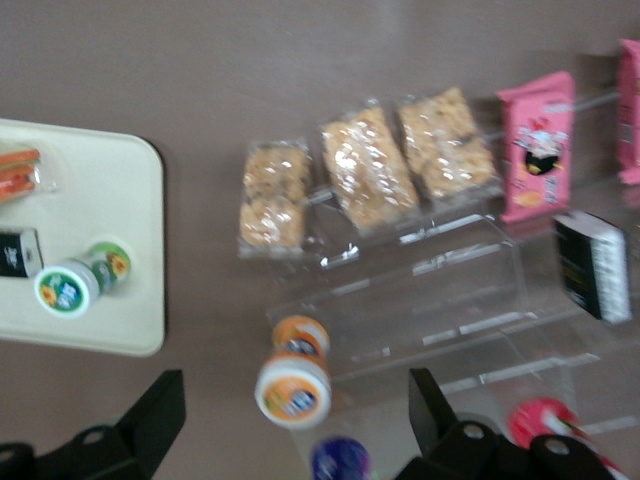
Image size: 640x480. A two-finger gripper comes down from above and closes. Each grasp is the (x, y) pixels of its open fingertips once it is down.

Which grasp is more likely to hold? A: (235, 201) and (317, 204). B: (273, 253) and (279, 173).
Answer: A

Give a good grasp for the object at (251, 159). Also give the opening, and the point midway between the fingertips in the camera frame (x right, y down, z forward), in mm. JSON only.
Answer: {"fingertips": [[235, 197], [317, 201]], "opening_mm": 83, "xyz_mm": [-49, -42, 391]}

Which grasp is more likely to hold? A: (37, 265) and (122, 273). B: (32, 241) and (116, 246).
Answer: A

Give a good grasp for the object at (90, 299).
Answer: [[57, 250], [104, 309]]

